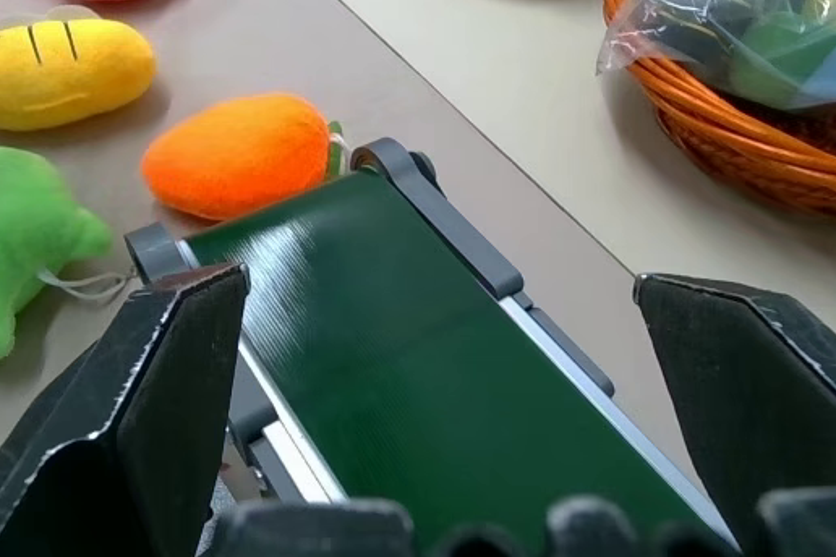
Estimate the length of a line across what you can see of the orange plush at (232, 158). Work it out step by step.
Physical span ≈ 8.7 cm
Edge pixels: (151, 190), (324, 123)
Apparent span = sqrt((324 - 151)^2 + (190 - 123)^2) = 186 px
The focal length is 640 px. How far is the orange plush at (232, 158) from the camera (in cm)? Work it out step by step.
Distance = focal length * physical span / apparent span = 640 * 8.7 / 186 = 29.9 cm
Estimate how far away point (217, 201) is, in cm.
29.0
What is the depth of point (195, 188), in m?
0.290
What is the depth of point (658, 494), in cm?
17.4
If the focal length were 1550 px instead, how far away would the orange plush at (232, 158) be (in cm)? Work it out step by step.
Distance = focal length * physical span / apparent span = 1550 * 8.7 / 186 = 72.5 cm
